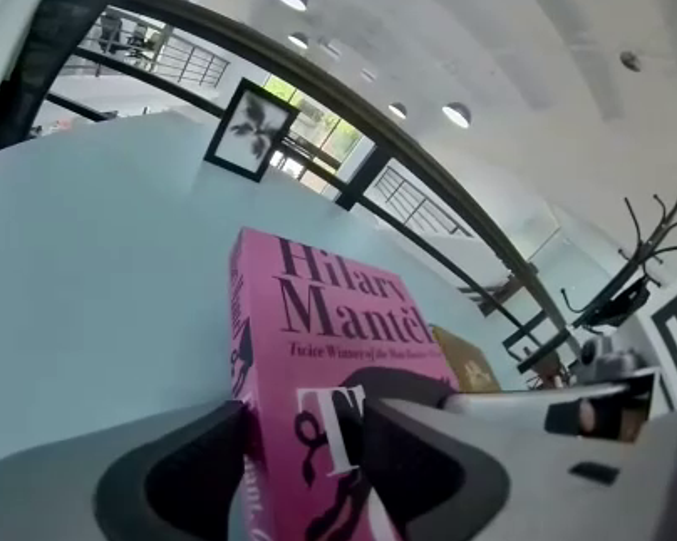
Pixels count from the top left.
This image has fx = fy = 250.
Of the spot at (210, 191) and the pink book at (324, 329), the one in front from the camera's view is the pink book at (324, 329).
Along the camera's viewing axis, the spot at (414, 392) is 0.143 metres out.
The spot at (359, 365) is at a depth of 0.129 metres.
Measured point to point, the spot at (414, 392) and the pink book at (324, 329) are 0.070 metres apart.
Of the pair the spot at (79, 230) and the spot at (518, 335), the one farther out is the spot at (518, 335).
